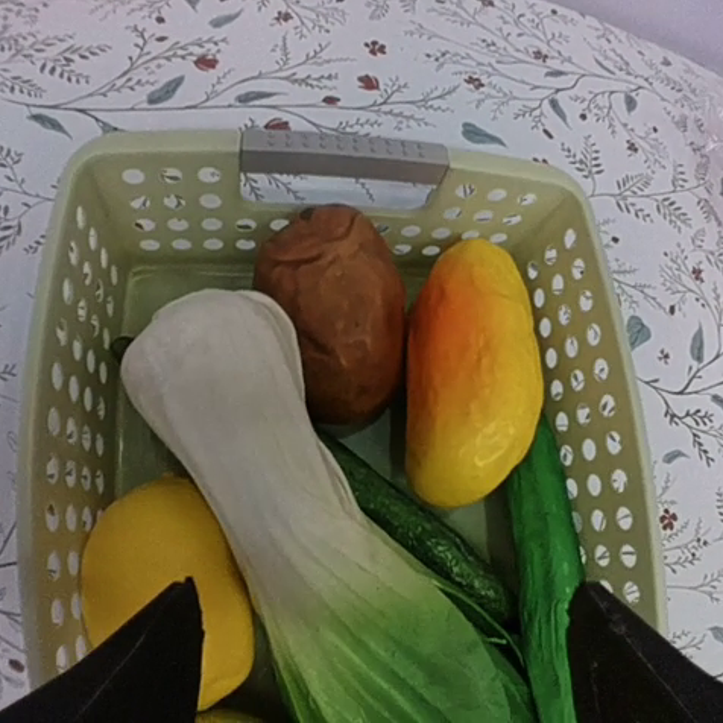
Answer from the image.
Suppose the robot wants the basket at column 154, row 222 dead centre in its view. Should it rotate the camera left or right? Answer in JSON.
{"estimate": "left"}

If pixels are streamed from the bottom row upward, does the cucumber at column 546, row 539 arrive before the orange-yellow fruit at column 474, row 388? Answer in JSON.
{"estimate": "yes"}

Suppose a robot must pull the cucumber at column 546, row 539, not push it, so it lines up with the image centre. Which side of the cucumber at column 546, row 539 should the gripper hold, right or left? Answer in JSON.
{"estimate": "left"}

If a loop walks image rows from top to bottom, which of the orange-yellow fruit at column 474, row 388 or the cucumber at column 546, row 539 does it hit last? Answer in JSON.
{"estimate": "the cucumber"}

